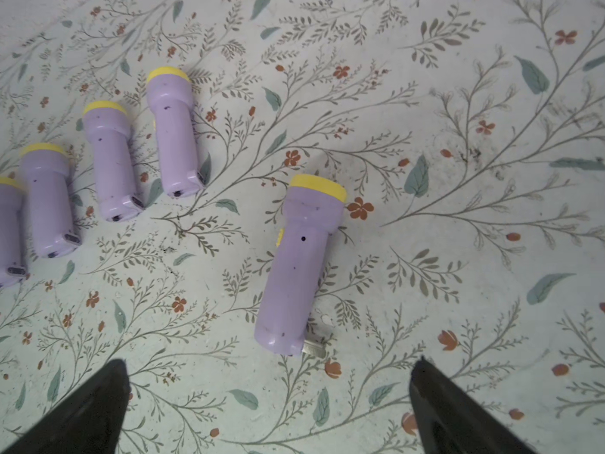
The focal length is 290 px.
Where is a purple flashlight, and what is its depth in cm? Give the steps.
Position in the image: (168, 82)
Endpoints: (164, 66), (187, 194)
Apparent size = √((187 − 164)² + (194 − 66)²) = 130 px
Real size ≈ 12.3 cm
Distance from the camera = focal length × real size ÷ apparent size = 290 × 12.3 ÷ 130 = 27.4 cm
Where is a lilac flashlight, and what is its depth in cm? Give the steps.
Position in the image: (45, 163)
Endpoints: (41, 143), (58, 256)
Apparent size = √((58 − 41)² + (256 − 143)²) = 114 px
Real size ≈ 12.4 cm
Distance from the camera = focal length × real size ÷ apparent size = 290 × 12.4 ÷ 114 = 31.5 cm
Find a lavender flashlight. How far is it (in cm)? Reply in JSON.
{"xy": [314, 199], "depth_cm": 20.4}
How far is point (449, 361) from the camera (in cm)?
19.4
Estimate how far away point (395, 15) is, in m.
0.271
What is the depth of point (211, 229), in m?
0.277
